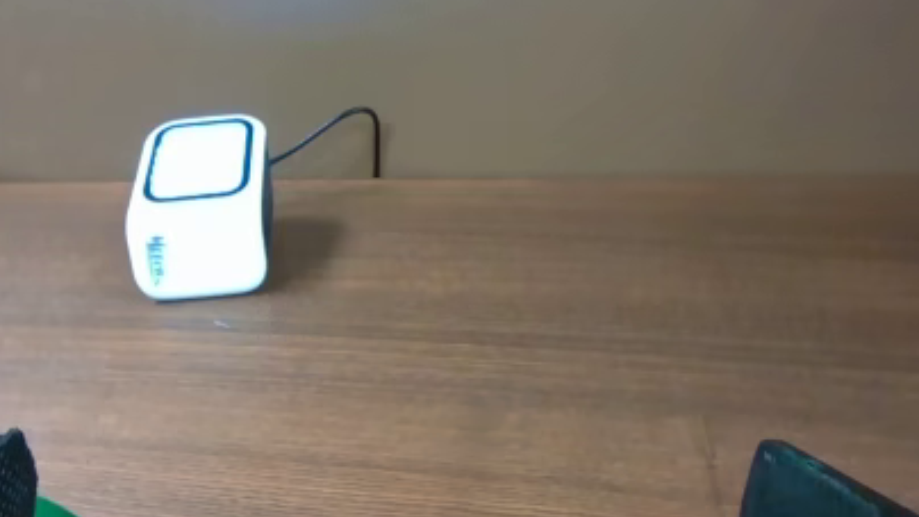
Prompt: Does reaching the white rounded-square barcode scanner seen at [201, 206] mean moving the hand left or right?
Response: left

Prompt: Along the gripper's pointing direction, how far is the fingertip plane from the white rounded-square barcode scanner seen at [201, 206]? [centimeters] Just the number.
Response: 36.5

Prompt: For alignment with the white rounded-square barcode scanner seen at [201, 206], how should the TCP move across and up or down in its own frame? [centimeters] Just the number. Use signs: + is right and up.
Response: -12.5, -13.1

